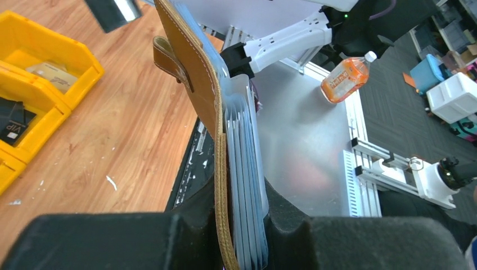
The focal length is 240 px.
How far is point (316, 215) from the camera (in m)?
0.622
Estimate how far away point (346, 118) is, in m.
0.884
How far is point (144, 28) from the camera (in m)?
0.678
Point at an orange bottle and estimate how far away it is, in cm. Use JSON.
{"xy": [348, 76], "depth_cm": 78.7}
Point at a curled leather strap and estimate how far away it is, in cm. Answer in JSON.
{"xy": [179, 53], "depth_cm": 11.4}
